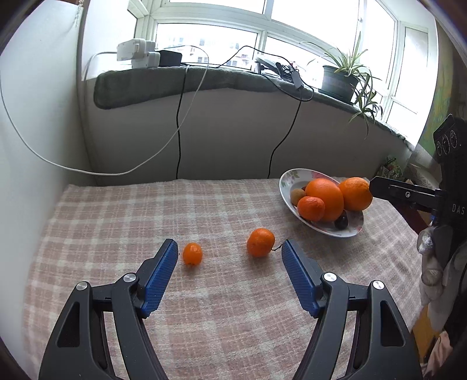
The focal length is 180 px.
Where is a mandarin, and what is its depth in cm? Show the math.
Pixel: (311, 208)
Edges: (309, 221), (312, 196)
Size in the image = √((312 − 309)² + (221 − 196)²) = 25 px
Physical size ≈ 3.4 cm
Distance from the camera = focal length × physical size ÷ size in the image = 180 × 3.4 ÷ 25 = 24.5 cm
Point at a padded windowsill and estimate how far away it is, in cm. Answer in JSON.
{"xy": [175, 82], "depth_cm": 30.7}
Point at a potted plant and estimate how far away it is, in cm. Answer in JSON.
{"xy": [341, 76], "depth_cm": 41.7}
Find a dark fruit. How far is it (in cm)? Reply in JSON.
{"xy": [341, 223], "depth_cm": 25.3}
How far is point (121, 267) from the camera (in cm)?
17.5
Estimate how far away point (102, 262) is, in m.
0.172
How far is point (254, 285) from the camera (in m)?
0.191
